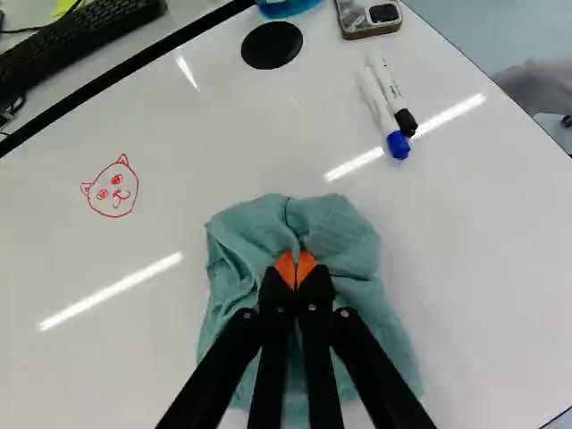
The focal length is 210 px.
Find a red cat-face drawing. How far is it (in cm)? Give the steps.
Position in the image: (112, 188)
Edges: (92, 207), (137, 175)
Size in the image = √((137 − 92)² + (207 − 175)²) = 55 px
Actual size ≈ 7.2 cm
Distance from the camera = focal length × actual size ÷ size in the image = 210 × 7.2 ÷ 55 = 27.5 cm
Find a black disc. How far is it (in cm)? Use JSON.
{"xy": [273, 46], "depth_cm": 30.0}
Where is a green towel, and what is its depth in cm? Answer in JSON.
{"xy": [344, 228], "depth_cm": 18.2}
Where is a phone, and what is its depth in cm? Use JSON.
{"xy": [371, 16], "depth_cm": 27.7}
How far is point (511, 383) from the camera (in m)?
0.171
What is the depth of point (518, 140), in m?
0.221
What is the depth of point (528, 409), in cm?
16.5
